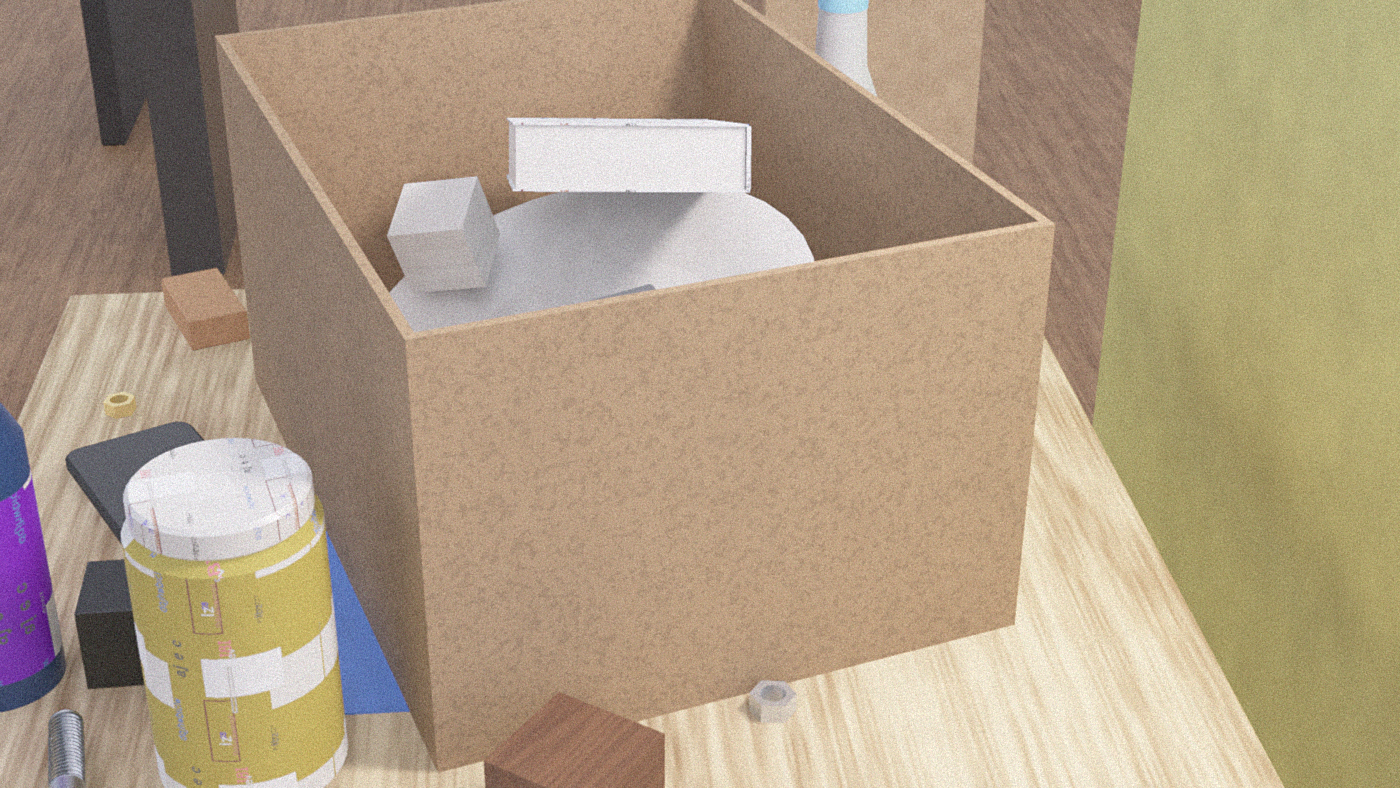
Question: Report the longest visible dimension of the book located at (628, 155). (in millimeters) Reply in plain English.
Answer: I'd put the book located at (628, 155) at 119 mm.

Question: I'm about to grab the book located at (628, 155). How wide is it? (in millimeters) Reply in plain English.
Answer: I'd say 35 mm.

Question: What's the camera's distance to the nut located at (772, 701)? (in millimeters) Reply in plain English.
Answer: 922 mm.

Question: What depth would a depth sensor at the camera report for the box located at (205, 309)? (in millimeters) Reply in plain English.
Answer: The box located at (205, 309) sits about 1252 mm away.

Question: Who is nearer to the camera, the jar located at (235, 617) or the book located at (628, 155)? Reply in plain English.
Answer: The jar, I think.

